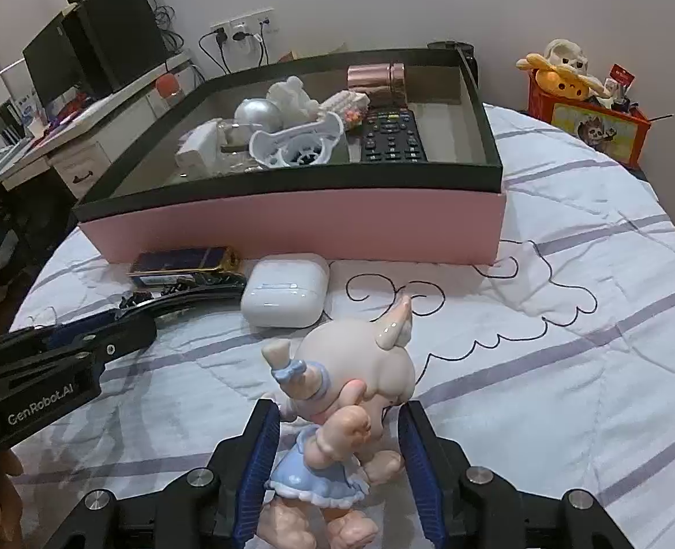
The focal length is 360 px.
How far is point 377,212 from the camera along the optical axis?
16.7 centimetres

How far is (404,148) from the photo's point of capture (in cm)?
22.9

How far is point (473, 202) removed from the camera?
150 mm

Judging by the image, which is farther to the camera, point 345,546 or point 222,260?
point 222,260

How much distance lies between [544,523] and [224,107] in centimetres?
43.9

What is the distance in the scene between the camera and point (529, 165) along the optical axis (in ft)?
0.744

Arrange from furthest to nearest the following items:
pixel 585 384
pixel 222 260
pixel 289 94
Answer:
pixel 289 94 > pixel 222 260 > pixel 585 384

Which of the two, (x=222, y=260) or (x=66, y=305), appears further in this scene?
(x=66, y=305)

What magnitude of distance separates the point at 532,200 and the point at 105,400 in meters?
0.286

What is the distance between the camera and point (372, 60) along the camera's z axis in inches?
12.11

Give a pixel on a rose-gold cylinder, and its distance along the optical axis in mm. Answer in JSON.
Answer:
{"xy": [378, 79], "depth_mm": 287}

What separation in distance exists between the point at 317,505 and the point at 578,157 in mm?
294

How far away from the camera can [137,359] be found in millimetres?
178

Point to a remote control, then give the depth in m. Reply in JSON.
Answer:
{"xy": [393, 137], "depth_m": 0.241}

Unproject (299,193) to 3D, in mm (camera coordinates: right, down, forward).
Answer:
(-18, -39, 167)

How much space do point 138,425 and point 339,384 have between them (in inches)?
4.94

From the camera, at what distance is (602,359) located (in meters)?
0.127

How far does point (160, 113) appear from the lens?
99.3cm

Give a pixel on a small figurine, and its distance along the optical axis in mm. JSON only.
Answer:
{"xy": [344, 405], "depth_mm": 90}

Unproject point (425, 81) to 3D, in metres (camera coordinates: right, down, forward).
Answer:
(0.085, -0.193, 0.309)
